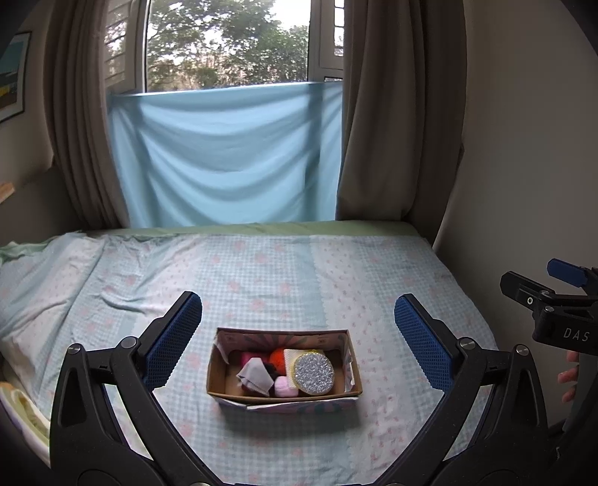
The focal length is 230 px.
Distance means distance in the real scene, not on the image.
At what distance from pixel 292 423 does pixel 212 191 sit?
1104 millimetres

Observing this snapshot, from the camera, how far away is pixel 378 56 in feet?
2.19

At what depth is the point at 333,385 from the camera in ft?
1.50

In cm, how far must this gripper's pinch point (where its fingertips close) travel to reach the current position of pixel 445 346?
8.5

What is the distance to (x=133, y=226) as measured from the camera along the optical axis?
1.21 meters

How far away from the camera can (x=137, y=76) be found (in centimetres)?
75.0

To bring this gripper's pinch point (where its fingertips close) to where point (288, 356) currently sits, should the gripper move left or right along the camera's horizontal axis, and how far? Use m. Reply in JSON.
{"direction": "left", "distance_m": 0.027}

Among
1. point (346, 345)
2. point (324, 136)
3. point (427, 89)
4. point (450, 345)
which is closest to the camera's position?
point (450, 345)

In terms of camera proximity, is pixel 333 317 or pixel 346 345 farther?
pixel 333 317

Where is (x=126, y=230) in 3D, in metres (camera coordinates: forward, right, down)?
(0.950, -0.910, 0.010)

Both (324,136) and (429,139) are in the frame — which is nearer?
(429,139)

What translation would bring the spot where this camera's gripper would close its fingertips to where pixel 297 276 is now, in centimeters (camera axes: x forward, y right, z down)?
(64.6, -0.9, 12.8)

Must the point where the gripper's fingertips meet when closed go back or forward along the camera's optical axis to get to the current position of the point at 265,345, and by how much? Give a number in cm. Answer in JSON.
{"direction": "forward", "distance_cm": 38.7}

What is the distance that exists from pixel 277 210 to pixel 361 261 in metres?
0.60

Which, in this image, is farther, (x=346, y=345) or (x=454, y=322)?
(x=454, y=322)

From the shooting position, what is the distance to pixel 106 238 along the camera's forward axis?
85.6cm

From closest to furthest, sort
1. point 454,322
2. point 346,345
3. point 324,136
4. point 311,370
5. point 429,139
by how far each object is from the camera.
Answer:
1. point 311,370
2. point 346,345
3. point 454,322
4. point 429,139
5. point 324,136

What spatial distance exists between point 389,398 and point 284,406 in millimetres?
260

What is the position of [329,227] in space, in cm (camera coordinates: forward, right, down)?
(102.3, 13.1, -0.4)

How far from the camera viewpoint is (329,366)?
0.47m

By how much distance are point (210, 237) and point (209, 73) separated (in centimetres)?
77.7

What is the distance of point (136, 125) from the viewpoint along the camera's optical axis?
889 millimetres

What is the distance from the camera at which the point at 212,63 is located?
0.82 meters

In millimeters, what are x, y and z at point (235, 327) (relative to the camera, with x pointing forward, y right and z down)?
(597, -185, 283)

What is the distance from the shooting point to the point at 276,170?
1.14 meters

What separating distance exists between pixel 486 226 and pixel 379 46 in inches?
33.10

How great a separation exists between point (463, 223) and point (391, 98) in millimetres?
643
